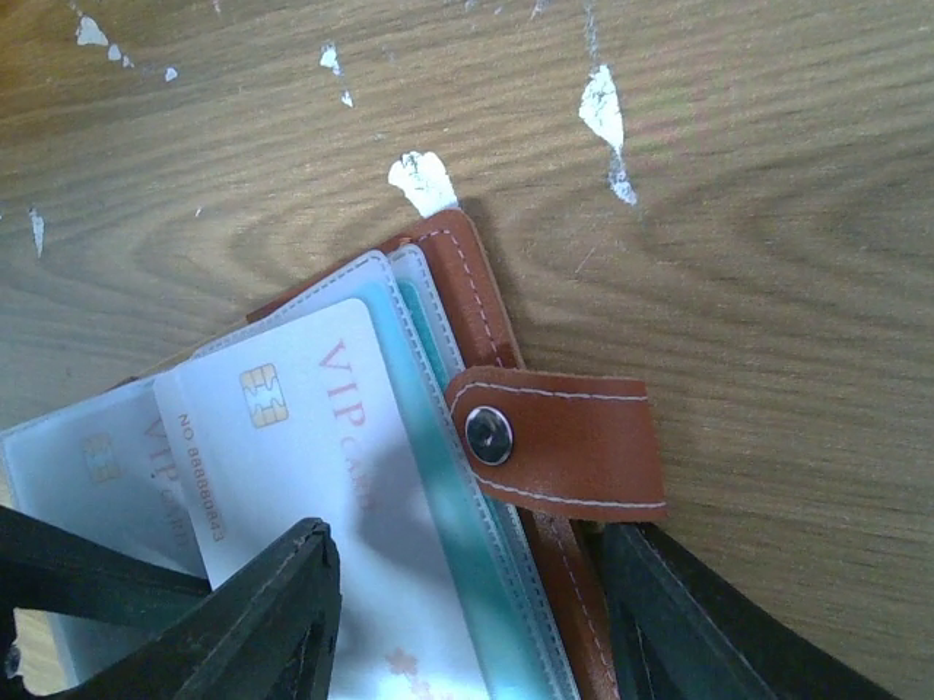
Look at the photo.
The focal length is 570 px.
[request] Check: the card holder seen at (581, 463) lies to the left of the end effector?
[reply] No
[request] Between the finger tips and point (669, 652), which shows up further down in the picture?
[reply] Point (669, 652)
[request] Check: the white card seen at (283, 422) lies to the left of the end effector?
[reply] Yes
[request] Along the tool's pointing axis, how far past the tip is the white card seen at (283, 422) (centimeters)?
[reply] 2.2 cm
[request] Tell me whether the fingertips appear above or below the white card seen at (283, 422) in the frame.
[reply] Below
